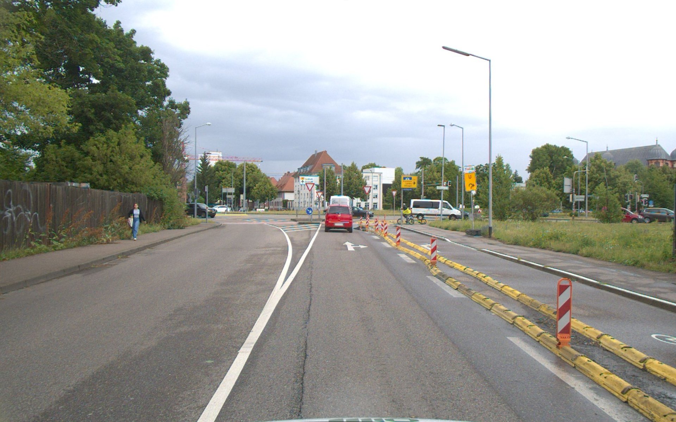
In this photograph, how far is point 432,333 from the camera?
6.96m

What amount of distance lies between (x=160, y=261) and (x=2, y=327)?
912cm

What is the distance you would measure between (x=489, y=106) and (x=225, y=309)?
2208cm

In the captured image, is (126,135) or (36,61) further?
(126,135)

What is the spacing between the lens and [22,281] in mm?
11248

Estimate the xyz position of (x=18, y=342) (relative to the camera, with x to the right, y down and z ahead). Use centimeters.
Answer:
(-373, 147, 651)

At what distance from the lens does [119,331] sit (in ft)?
23.4

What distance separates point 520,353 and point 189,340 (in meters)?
3.70

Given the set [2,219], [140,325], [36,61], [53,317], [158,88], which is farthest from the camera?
[158,88]

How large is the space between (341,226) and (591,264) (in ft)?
65.3

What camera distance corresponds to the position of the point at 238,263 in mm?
15443

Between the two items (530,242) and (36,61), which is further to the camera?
(530,242)

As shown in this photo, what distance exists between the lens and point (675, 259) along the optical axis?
13.9 m

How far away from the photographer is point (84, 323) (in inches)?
296

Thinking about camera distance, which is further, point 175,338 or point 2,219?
point 2,219

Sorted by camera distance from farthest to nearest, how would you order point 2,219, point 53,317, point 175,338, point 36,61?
1. point 2,219
2. point 36,61
3. point 53,317
4. point 175,338

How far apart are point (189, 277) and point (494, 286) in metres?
6.53

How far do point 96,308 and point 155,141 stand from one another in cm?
3628

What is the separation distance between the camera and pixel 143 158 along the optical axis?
46.0m

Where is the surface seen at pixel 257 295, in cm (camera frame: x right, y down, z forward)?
(-146, 144, 969)

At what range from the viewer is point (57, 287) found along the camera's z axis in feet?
37.0

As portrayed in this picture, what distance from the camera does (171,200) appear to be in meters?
37.4

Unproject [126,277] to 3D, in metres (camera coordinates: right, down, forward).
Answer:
(-4.86, 1.49, 12.74)
